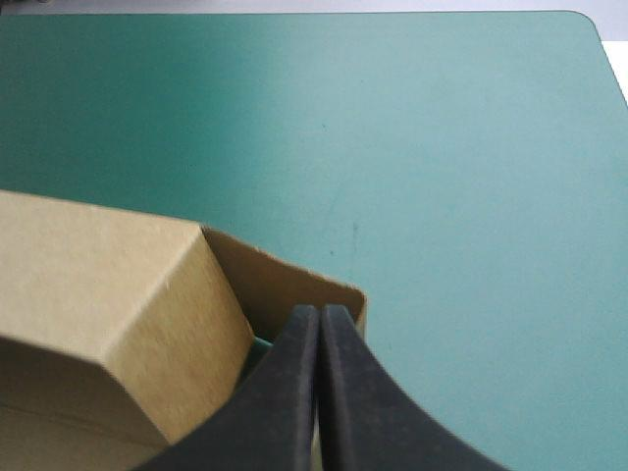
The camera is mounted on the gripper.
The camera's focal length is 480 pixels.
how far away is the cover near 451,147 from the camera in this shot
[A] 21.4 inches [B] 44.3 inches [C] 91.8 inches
A

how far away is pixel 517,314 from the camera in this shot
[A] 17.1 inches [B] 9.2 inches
A

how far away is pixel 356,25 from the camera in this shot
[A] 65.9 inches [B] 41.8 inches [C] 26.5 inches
C

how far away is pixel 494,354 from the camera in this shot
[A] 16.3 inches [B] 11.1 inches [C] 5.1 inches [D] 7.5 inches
A

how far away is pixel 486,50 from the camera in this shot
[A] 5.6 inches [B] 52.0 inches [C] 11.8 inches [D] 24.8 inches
D

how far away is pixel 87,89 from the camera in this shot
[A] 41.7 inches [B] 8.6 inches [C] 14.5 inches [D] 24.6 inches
D

